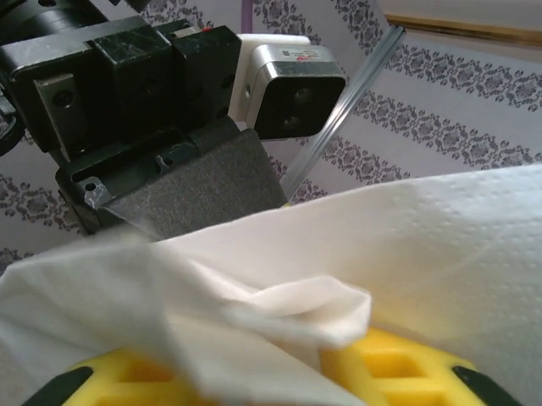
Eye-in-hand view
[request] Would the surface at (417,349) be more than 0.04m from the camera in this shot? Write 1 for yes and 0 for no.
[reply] 1
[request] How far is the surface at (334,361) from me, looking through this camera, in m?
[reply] About 0.068m
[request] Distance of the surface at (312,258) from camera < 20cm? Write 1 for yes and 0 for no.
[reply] 1
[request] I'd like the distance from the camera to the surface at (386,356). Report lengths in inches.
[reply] About 2.8in
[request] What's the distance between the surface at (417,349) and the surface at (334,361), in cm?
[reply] About 1.8cm
